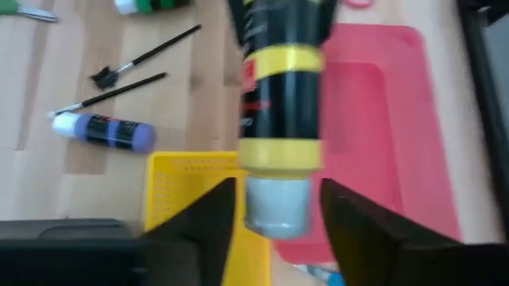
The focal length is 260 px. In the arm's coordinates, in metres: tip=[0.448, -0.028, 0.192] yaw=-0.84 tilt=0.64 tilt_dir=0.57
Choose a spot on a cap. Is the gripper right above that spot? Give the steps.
Cap: pixel (278, 198)
Spot straight below the gripper: (279, 187)
Gap right in the picture: about -0.004 m
Gap up in the picture: about -0.006 m
Picture right, in the arm's axes = (cos(yaw), sin(yaw)) = (cos(-0.84), sin(-0.84)) = (0.667, -0.745)
Picture up, in the arm's axes = (-sin(yaw), cos(yaw)) = (0.745, 0.667)
Move = gap right * picture right + gap up * picture up = -0.004 * (0.667, -0.745) + (-0.006) * (0.745, 0.667) = (-0.007, -0.001) m
Goal = tip + move = (0.448, -0.028) + (-0.007, -0.001) = (0.441, -0.029) m
Length of the move = sqrt((-0.007)^2 + (-0.001)^2) = 0.007 m
Lined up (within 0.02 m)? 0.007 < 0.02, so yes
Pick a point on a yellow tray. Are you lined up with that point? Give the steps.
Yellow tray: pixel (186, 173)
Spot straight below the gripper: (279, 187)
Gap right in the picture: about -0.067 m
Gap up in the picture: about 0.035 m
Picture right, in the arm's axes = (cos(yaw), sin(yaw)) = (cos(-0.84), sin(-0.84)) = (0.667, -0.745)
Picture up, in the arm's axes = (-sin(yaw), cos(yaw)) = (0.745, 0.667)
Move = gap right * picture right + gap up * picture up = -0.067 * (0.667, -0.745) + 0.035 * (0.745, 0.667) = (-0.019, 0.073) m
Goal = tip + move = (0.448, -0.028) + (-0.019, 0.073) = (0.429, 0.045) m
Length of the move = sqrt((-0.019)^2 + 0.073^2) = 0.075 m
Lined up (within 0.02 m)? 0.075 >= 0.02, so no
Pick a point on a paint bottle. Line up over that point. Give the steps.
Paint bottle: pixel (98, 129)
Spot straight below the gripper: (279, 187)
Gap right in the picture: about -0.159 m
Gap up in the picture: about 0.076 m
Picture right, in the arm's axes = (cos(yaw), sin(yaw)) = (cos(-0.84), sin(-0.84)) = (0.667, -0.745)
Picture up, in the arm's axes = (-sin(yaw), cos(yaw)) = (0.745, 0.667)
Move = gap right * picture right + gap up * picture up = -0.159 * (0.667, -0.745) + 0.076 * (0.745, 0.667) = (-0.049, 0.169) m
Goal = tip + move = (0.448, -0.028) + (-0.049, 0.169) = (0.399, 0.141) m
Length of the move = sqrt((-0.049)^2 + 0.169^2) = 0.176 m
Lined up before the move (within 0.02 m)? 0.176 >= 0.02, so no
